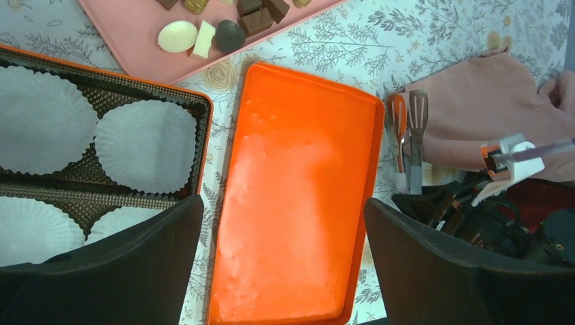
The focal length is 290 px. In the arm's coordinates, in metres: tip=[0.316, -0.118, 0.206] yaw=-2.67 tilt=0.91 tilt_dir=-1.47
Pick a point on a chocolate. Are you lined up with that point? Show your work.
Chocolate: pixel (230, 35)
Where the gripper would land, going straight down: (212, 174)
Error right in the image ≈ 0.016 m
Error up in the image ≈ 0.148 m
Image right, in the arm's axes = (cos(yaw), sin(yaw)) = (cos(-2.67), sin(-2.67)) = (-0.891, -0.454)
Image up, in the arm's axes = (-sin(yaw), cos(yaw)) = (0.454, -0.891)
Move = error right * image right + error up * image up = 0.016 * (-0.891, -0.454) + 0.148 * (0.454, -0.891) = (0.053, -0.139) m
Goal = tip + move = (0.316, -0.118) + (0.053, -0.139) = (0.369, -0.257) m
Length of the move = sqrt(0.053^2 + (-0.139)^2) = 0.149 m
Lined up (within 0.02 m)? 0.149 >= 0.02, so no
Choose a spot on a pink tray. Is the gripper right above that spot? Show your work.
Pink tray: pixel (130, 20)
Where the gripper would land, going straight down: (212, 174)
Error right in the image ≈ -0.078 m
Error up in the image ≈ 0.154 m
Image right, in the arm's axes = (cos(yaw), sin(yaw)) = (cos(-2.67), sin(-2.67)) = (-0.891, -0.454)
Image up, in the arm's axes = (-sin(yaw), cos(yaw)) = (0.454, -0.891)
Move = error right * image right + error up * image up = -0.078 * (-0.891, -0.454) + 0.154 * (0.454, -0.891) = (0.139, -0.102) m
Goal = tip + move = (0.316, -0.118) + (0.139, -0.102) = (0.455, -0.220) m
Length of the move = sqrt(0.139^2 + (-0.102)^2) = 0.172 m
Lined up (within 0.02 m)? 0.172 >= 0.02, so no
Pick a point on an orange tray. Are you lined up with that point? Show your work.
Orange tray: pixel (306, 152)
Where the gripper would land, going straight down: (212, 174)
Error right in the image ≈ 0.120 m
Error up in the image ≈ 0.025 m
Image right, in the arm's axes = (cos(yaw), sin(yaw)) = (cos(-2.67), sin(-2.67)) = (-0.891, -0.454)
Image up, in the arm's axes = (-sin(yaw), cos(yaw)) = (0.454, -0.891)
Move = error right * image right + error up * image up = 0.120 * (-0.891, -0.454) + 0.025 * (0.454, -0.891) = (-0.096, -0.077) m
Goal = tip + move = (0.316, -0.118) + (-0.096, -0.077) = (0.220, -0.195) m
Length of the move = sqrt((-0.096)^2 + (-0.077)^2) = 0.123 m
Lined up (within 0.02 m)? 0.123 >= 0.02, so no
